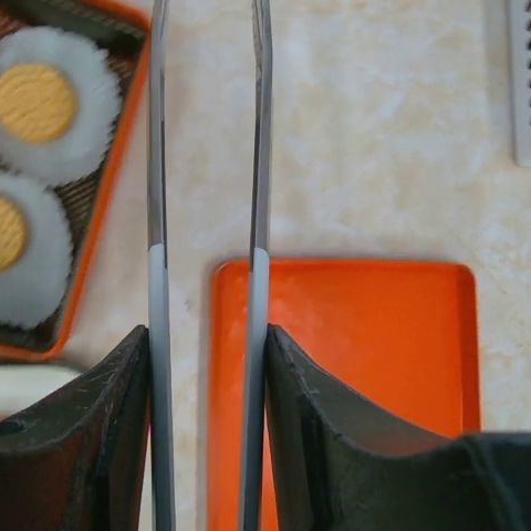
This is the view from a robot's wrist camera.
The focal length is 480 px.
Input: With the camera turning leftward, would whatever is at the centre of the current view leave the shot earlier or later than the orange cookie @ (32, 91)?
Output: earlier
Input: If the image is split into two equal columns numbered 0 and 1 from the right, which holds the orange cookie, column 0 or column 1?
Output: column 1
